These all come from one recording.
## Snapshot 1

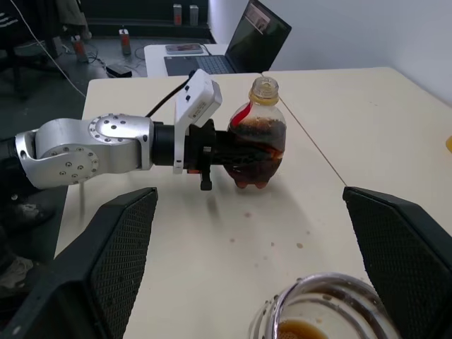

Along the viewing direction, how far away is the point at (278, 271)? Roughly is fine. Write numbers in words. twelve inches
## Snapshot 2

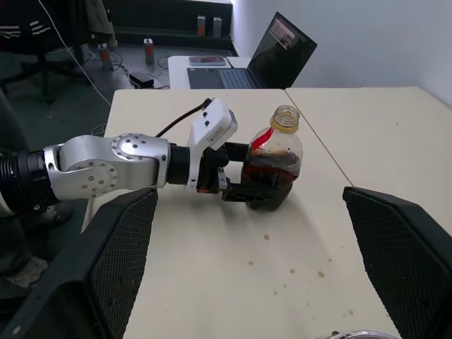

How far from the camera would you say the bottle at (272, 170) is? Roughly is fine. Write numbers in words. thirteen inches
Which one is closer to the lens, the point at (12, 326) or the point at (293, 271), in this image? the point at (12, 326)
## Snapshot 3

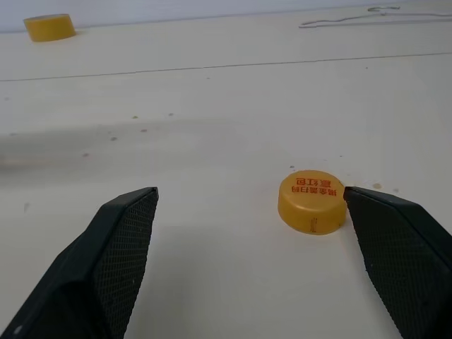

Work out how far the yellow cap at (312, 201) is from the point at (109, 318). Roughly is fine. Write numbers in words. four inches
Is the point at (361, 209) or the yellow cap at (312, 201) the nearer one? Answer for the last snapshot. the point at (361, 209)
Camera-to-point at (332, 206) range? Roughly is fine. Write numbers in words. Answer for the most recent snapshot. five inches
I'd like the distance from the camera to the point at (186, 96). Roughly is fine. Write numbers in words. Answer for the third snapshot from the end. eleven inches
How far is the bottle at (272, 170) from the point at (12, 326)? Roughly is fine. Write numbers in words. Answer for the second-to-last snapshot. eleven inches
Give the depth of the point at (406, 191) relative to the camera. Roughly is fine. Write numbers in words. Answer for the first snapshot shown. sixteen inches
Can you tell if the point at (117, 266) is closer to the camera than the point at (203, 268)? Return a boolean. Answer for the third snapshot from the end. true
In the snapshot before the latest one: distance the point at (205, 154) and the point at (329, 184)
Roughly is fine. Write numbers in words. eight inches
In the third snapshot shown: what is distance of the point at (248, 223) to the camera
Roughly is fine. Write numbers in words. five inches
